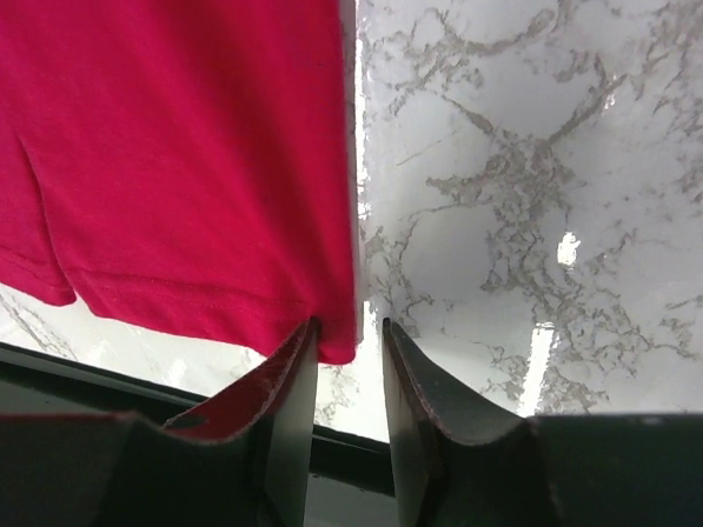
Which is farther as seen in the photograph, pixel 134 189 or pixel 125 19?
pixel 134 189

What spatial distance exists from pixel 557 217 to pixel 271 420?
84 mm

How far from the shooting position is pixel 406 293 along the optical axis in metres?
0.141

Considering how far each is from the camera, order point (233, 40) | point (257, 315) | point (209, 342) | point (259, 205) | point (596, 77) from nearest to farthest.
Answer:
1. point (596, 77)
2. point (233, 40)
3. point (259, 205)
4. point (257, 315)
5. point (209, 342)

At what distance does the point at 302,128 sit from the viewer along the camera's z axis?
0.121 m

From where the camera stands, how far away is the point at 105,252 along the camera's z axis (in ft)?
0.555

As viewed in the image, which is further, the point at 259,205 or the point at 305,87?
the point at 259,205

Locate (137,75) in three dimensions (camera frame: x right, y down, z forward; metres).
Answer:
(-0.060, -0.052, 0.128)

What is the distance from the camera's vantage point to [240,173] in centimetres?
13.2

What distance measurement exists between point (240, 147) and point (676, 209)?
109 mm

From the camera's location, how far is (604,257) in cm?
11.4

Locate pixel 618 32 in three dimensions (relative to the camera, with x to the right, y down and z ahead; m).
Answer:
(0.053, -0.046, 0.090)

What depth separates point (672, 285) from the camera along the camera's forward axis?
0.112m

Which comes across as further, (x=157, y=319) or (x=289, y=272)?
(x=157, y=319)

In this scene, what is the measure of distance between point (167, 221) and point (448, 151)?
3.72 inches

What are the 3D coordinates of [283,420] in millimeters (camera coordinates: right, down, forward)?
(-11, 26, 77)

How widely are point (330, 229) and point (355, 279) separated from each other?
1.9 centimetres

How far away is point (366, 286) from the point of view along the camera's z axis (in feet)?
0.476

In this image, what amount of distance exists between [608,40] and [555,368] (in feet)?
0.295

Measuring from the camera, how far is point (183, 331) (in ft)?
0.577

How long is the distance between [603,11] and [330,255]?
8.8cm

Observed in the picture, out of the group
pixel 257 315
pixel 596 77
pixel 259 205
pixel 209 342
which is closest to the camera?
pixel 596 77

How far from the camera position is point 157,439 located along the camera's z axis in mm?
36
